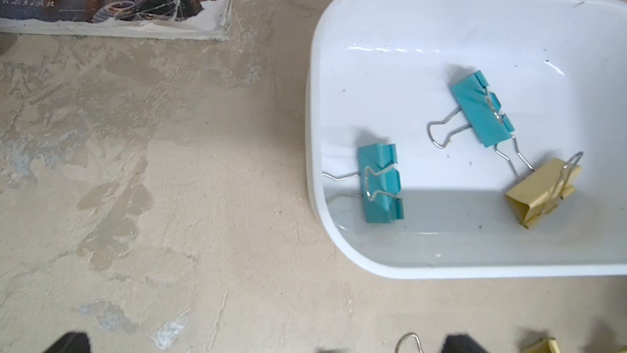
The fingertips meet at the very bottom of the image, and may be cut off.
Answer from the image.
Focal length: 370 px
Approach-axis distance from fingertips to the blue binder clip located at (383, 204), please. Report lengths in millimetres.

roughly 141 mm

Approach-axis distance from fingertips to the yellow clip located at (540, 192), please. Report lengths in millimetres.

roughly 156 mm

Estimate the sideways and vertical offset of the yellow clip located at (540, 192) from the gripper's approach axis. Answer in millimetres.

right 193 mm and down 59 mm

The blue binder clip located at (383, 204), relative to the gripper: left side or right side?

right

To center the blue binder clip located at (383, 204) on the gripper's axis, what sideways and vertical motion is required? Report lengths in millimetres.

right 76 mm and down 57 mm

